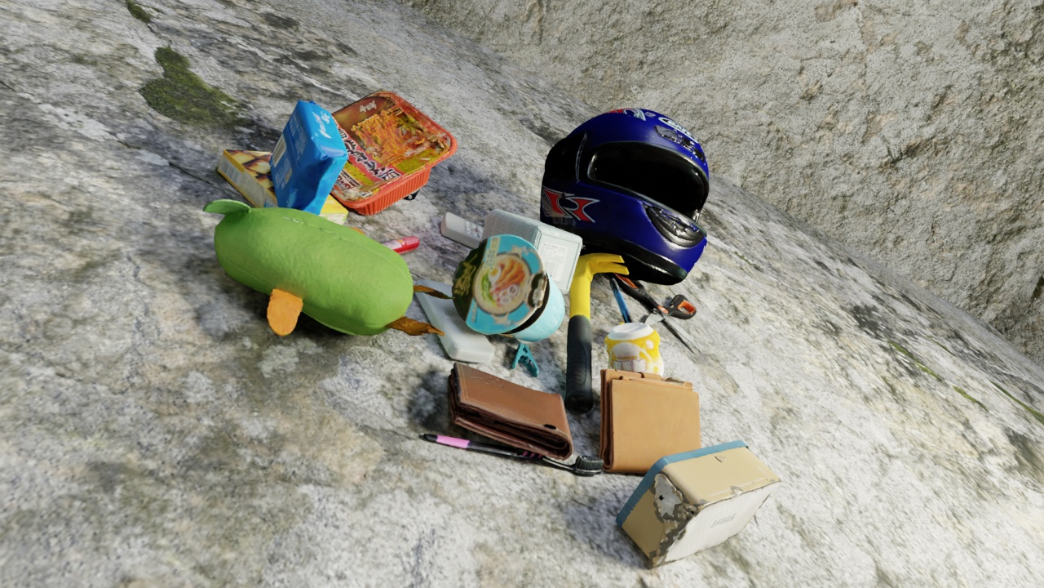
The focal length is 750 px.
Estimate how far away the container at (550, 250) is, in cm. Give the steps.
Edge pixels: (483, 231), (576, 266)
Physical size ≈ 13.0 cm
Size in pixels = √((576 − 483)² + (266 − 231)²) = 99 px
Distance from the camera = focal length × physical size / size in pixels = 750 × 13.0 / 99 = 98.5 cm
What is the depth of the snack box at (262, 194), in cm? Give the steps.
Edge pixels: (232, 149), (337, 223)
Physical size ≈ 15.3 cm
Size in pixels = √((337 − 232)² + (223 − 149)²) = 128 px
Distance from the camera = focal length × physical size / size in pixels = 750 × 15.3 / 128 = 89.6 cm
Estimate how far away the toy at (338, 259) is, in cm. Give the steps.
Edge pixels: (205, 206), (442, 333)
Physical size ≈ 26.1 cm
Size in pixels = √((442 − 205)² + (333 − 206)²) = 269 px
Distance from the camera = focal length × physical size / size in pixels = 750 × 26.1 / 269 = 72.8 cm
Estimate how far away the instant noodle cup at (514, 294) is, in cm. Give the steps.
Edge pixels: (451, 294), (562, 294)
Physical size ≈ 12.6 cm
Size in pixels = 562 − 451 = 111 px
Distance from the camera = focal length × physical size / size in pixels = 750 × 12.6 / 111 = 85.1 cm
